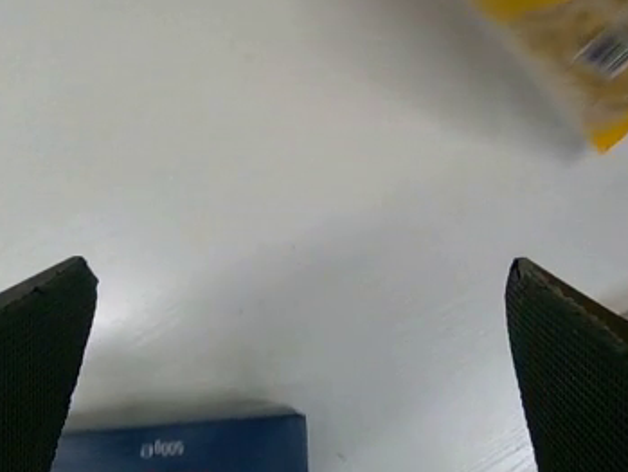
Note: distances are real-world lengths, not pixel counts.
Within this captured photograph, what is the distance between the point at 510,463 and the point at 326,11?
318mm

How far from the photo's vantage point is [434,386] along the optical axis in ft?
1.468

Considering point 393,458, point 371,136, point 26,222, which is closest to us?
point 26,222

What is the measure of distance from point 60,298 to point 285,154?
325mm

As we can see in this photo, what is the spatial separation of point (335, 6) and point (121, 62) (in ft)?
0.490

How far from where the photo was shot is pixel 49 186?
407 mm

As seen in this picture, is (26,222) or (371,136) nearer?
(26,222)

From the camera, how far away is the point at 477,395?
45.4 centimetres

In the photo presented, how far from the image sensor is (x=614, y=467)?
3.66 inches

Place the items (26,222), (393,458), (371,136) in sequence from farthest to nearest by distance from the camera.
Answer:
(371,136) → (393,458) → (26,222)

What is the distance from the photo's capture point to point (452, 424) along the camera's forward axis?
0.447 metres

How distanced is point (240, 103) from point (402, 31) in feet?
0.425

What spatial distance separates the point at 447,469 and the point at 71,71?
0.332 metres

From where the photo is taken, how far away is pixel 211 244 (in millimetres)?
426

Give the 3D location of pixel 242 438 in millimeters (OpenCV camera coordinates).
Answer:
(-34, 94, 337)

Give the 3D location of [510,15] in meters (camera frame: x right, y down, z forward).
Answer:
(0.096, -0.108, 0.339)

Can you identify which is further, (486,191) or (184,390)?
(486,191)

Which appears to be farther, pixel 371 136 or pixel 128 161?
pixel 371 136

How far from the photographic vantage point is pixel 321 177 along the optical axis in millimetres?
451

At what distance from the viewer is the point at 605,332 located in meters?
0.101

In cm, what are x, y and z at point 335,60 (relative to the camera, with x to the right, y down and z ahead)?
(1.5, -11.8, 46.8)

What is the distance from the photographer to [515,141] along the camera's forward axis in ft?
1.621

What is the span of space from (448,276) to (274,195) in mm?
126
